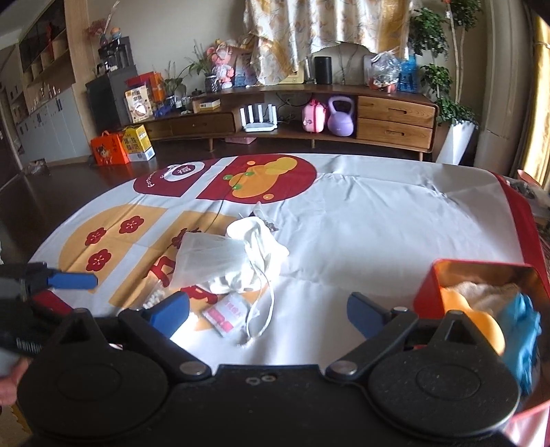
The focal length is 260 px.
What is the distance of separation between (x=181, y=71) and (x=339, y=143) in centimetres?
142.8

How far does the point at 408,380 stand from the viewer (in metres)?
0.05

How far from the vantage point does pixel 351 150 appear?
4.994ft

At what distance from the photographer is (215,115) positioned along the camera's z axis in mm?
1609

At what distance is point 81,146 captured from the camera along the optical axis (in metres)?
2.18

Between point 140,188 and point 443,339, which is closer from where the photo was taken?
point 443,339

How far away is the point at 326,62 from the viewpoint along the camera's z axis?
4.496 ft

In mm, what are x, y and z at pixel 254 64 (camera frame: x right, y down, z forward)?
(-105, -1160, 1481)

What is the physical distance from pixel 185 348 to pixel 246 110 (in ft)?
5.64

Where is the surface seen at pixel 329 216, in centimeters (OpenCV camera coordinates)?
(9.1, -2.7, 38.6)

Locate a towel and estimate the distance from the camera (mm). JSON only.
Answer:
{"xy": [481, 292], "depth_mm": 216}

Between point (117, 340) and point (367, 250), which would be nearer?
point (117, 340)

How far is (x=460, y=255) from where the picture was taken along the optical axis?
0.956 feet

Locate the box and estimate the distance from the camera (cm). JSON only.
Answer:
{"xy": [481, 275], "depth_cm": 21.6}

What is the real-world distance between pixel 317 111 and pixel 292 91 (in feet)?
0.66

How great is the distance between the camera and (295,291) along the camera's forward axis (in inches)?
11.05

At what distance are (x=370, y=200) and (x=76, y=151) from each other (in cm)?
322.2

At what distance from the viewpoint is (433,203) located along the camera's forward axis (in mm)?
384

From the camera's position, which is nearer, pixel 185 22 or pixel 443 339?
pixel 443 339
